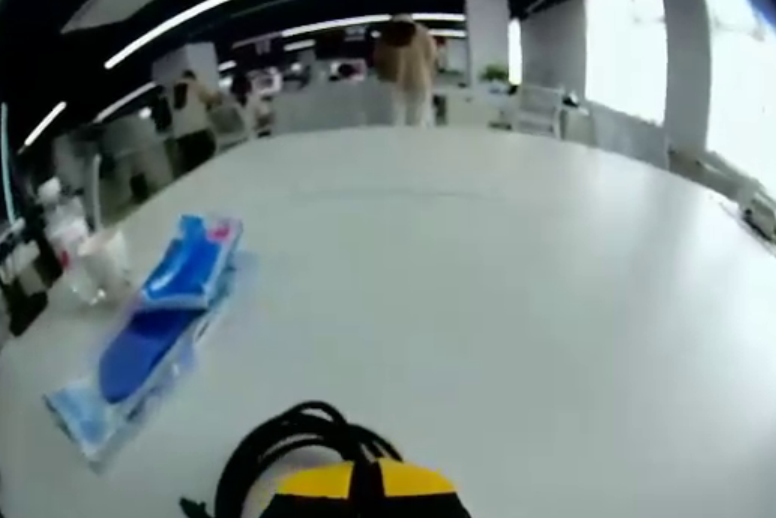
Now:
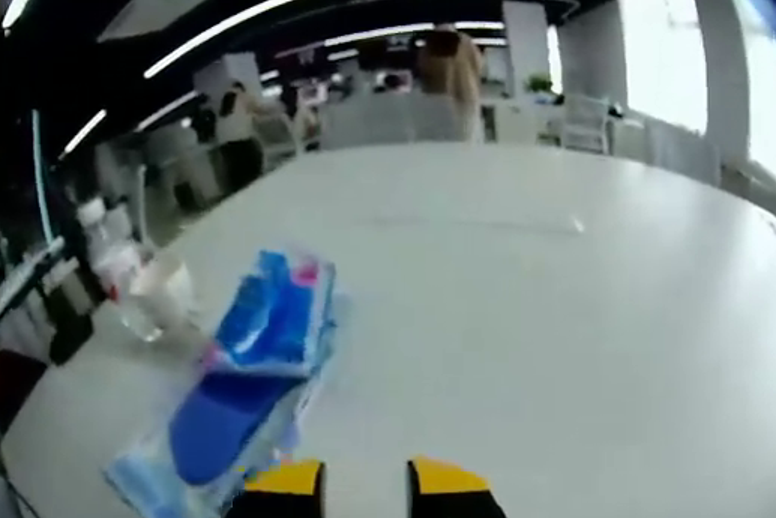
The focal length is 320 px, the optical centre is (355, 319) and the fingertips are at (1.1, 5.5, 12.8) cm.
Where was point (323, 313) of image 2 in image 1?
[226, 259]
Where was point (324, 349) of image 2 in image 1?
[223, 286]
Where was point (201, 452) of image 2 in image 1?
[120, 376]
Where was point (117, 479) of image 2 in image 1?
[55, 403]
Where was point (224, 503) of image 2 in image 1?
[132, 412]
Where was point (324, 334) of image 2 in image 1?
[224, 275]
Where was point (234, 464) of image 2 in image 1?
[144, 382]
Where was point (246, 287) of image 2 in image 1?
[171, 248]
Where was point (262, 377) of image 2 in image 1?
[171, 310]
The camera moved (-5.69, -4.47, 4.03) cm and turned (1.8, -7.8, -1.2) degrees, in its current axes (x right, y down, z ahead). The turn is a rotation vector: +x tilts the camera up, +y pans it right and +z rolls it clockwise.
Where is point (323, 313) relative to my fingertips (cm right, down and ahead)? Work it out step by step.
Match in image 1: (226, 259)
Lens distortion: too large to triangulate
Depth ≈ 25.5 cm
Right of the camera = (x - centre x) × depth / focal length = (323 - 355) × 25.5 / 320 = -2.5 cm
Down from the camera = (y - centre y) × depth / focal length = (313 - 319) × 25.5 / 320 = -0.5 cm
Offset = (right, down, depth) - fingertips = (-2.5, -0.5, 25.5) - (1.1, 5.5, 12.8) = (-3.6, -6.0, 12.7) cm
Is that point where the fingertips would close? no
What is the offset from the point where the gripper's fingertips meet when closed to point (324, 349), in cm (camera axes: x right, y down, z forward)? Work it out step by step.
Match in image 1: (223, 286)
Lens distortion: small
With the camera's turn undone = (223, 286) rotated by (-1.8, 7.8, 1.2) degrees = (272, 295)
Disparity in y = 295 - 349 = -54 px
Pixels from centre = 295 - 319 = -24 px
Depth = (focal length × move down - pixels from centre × move ahead) / disparity = (320 × (-4.47) - (-24) × 4.03) / (-54) = (-1430.4 - (-96.72)) / (-54) = -1333.68 / (-54) = 24.7 cm
Right of the camera = (x - centre x) × depth / focal length = (324 - 355) × 24.7 / 320 = -2.4 cm
Down from the camera = (y - centre y) × depth / focal length = (349 - 319) × 24.7 / 320 = 2.3 cm
Offset = (right, down, depth) - fingertips = (-2.4, 2.3, 24.7) - (1.1, 5.5, 12.8) = (-3.5, -3.2, 11.9) cm
Is that point where the fingertips would close? no
